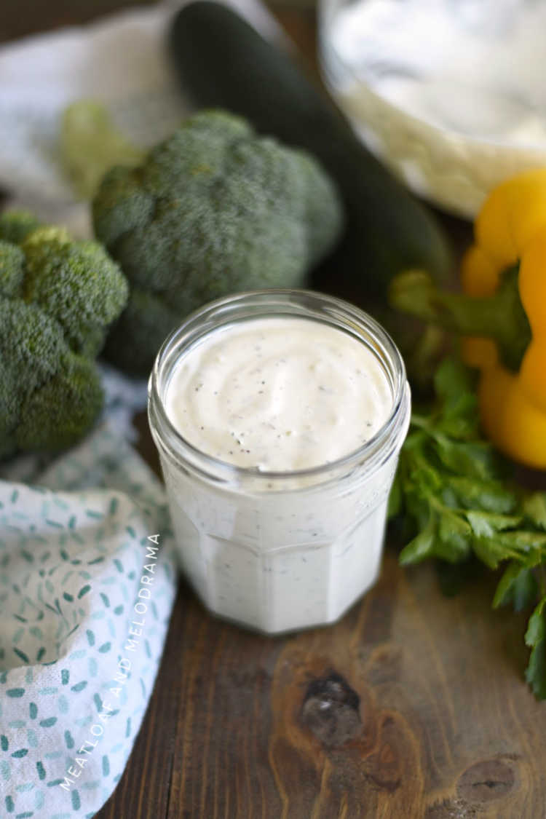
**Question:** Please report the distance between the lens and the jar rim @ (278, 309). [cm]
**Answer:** 39.0 centimeters.

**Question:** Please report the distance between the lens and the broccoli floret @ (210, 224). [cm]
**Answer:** 42.5 centimeters.

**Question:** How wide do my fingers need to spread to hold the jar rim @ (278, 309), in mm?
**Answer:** 74 millimeters.

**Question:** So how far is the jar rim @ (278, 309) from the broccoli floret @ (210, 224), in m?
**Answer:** 0.052 meters.

